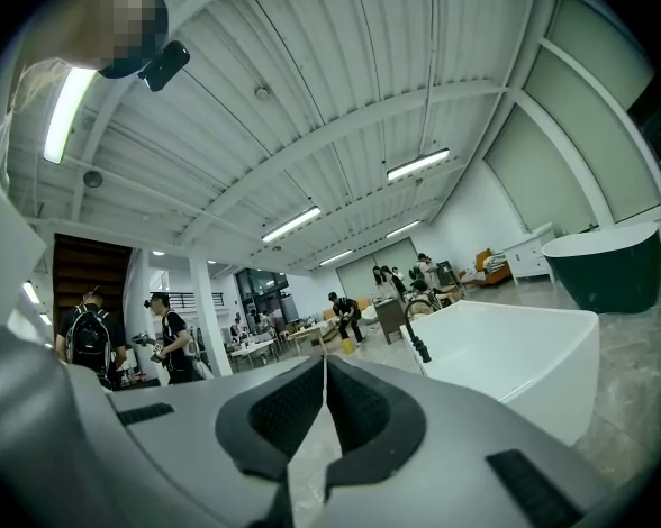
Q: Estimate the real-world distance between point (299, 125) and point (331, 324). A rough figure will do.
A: roughly 3.9 m
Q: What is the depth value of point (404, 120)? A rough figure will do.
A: 1.9 m, roughly.
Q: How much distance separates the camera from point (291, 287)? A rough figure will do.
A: Roughly 5.4 m.
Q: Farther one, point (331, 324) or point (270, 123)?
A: Point (331, 324) is further away.
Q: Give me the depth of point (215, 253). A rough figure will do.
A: Roughly 3.0 m from the viewpoint.
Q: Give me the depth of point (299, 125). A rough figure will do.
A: Somewhere near 1.6 m.
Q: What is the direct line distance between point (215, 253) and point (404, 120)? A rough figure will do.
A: It's about 4.0 m.
